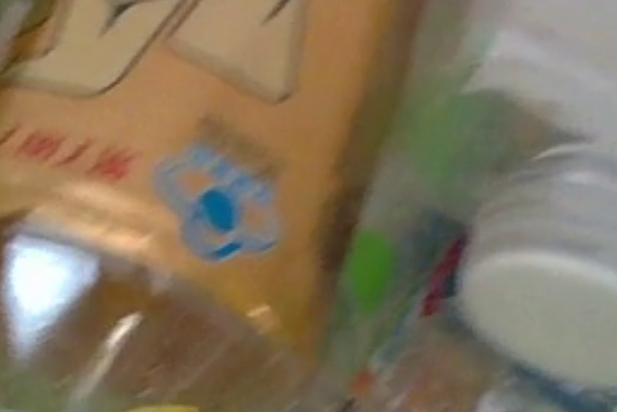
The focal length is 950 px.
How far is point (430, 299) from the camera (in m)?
0.209
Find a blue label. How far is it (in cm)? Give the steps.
Pixel: (225, 201)
Opposite edges: (194, 144), (248, 254)
Size in pixels = sqrt((248 - 194)**2 + (254 - 144)**2) = 123 px
Real size ~ 1.7 cm
Distance from the camera = focal length * real size / size in pixels = 950 * 1.7 / 123 = 13.1 cm
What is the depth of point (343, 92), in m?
0.147
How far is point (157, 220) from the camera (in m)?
0.124
